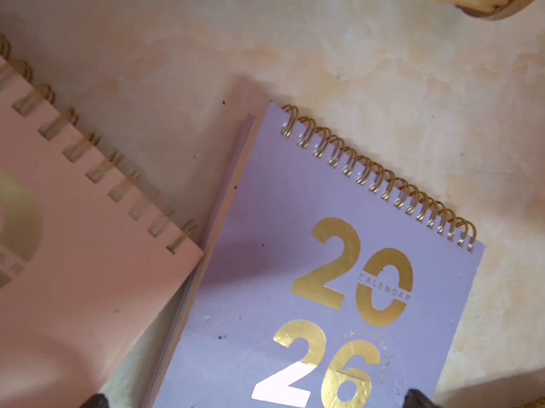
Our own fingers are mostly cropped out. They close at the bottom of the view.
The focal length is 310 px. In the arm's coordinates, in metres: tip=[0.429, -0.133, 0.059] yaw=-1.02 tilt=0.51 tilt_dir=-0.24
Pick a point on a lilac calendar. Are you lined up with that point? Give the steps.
Lilac calendar: at (329, 304)
Going straight down, the gripper lands at: (222, 356)
Error right in the image ≈ 0.051 m
Error up in the image ≈ 0.014 m
Image right, in the arm's axes = (cos(yaw), sin(yaw)) = (cos(-1.02), sin(-1.02)) = (0.523, -0.852)
Image up, in the arm's axes = (-sin(yaw), cos(yaw)) = (0.852, 0.523)
Move = error right · image right + error up · image up = 0.051 · (0.523, -0.852) + 0.014 · (0.852, 0.523) = (0.039, -0.036) m
Goal = tip + move = (0.429, -0.133) + (0.039, -0.036) = (0.468, -0.169) m
Length of the move = √(0.039² + (-0.036)²) = 0.053 m
Lined up (within 0.02 m)? 0.053 ≥ 0.02, so no
